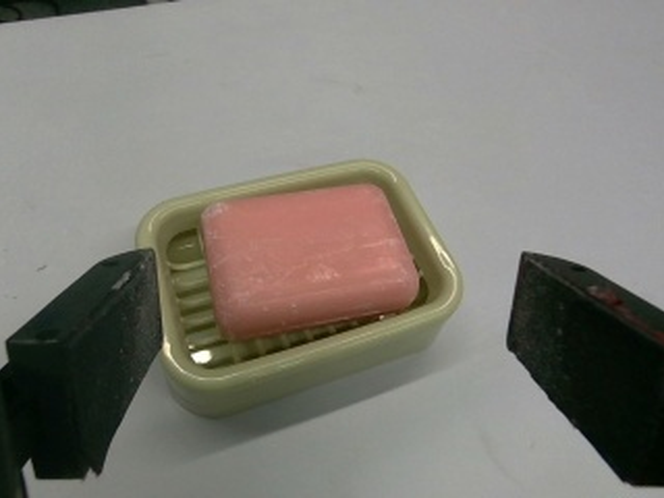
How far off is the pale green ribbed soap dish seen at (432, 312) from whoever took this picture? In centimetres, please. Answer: 17.7
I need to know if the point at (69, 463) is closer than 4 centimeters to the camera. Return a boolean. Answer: false
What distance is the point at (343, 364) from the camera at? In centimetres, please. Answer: 17.5
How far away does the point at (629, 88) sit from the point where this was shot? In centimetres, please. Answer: 33.0
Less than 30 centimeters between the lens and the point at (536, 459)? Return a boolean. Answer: true
